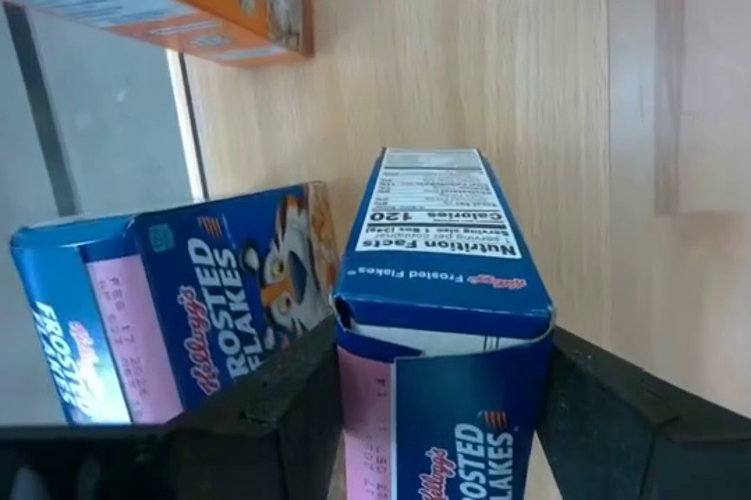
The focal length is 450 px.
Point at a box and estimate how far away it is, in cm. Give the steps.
Pixel: (443, 307)
Opposite edges: (339, 324), (552, 322)
Apparent size = √((552 − 339)² + (324 − 322)²) = 213 px
Physical size ≈ 3.7 cm
Distance from the camera = focal length × physical size ÷ apparent size = 450 × 3.7 ÷ 213 = 7.8 cm
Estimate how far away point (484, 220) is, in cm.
10.9
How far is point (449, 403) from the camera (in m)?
0.083
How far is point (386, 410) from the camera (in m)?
0.085
